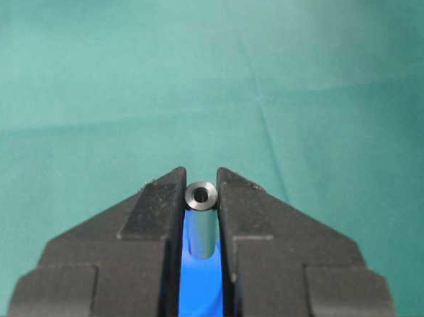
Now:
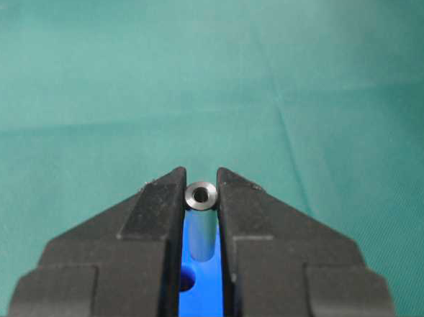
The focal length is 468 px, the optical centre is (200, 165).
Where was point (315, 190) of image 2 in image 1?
[295, 185]
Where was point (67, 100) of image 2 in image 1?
[57, 102]
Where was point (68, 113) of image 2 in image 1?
[58, 114]
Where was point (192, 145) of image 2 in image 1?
[177, 144]
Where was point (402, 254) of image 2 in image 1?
[376, 244]
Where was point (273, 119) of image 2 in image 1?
[255, 118]
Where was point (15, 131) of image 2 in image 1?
[7, 132]
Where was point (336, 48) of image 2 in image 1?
[316, 49]
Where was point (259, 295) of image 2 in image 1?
on the gripper
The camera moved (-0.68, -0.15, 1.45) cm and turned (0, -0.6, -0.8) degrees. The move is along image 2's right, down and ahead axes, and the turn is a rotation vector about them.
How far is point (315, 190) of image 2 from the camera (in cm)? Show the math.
Match in image 1: (295, 185)
Lens distortion: small
Without the rotation = (295, 185) rotated by (0, 0.6, 0.8) degrees = (300, 186)
Disparity in x = 300 − 315 = -15 px
Pixels from centre = 300 − 200 = 100 px
Depth = (focal length × move right − pixels from centre × move ahead) ÷ disparity = (468 × (-0.68) − 100 × 1.45) ÷ (-15) = (-318.24 − 145) ÷ (-15) = -463.24 ÷ (-15) = 30.9 cm
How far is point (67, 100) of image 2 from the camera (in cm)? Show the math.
Match in image 1: (57, 102)
Lens distortion: small
Without the rotation = (57, 102) rotated by (0, 0.6, 0.8) degrees = (63, 100)
Disparity in x = 63 − 67 = -4 px, too small to triangulate
Estimated depth ≈ 34.4 cm
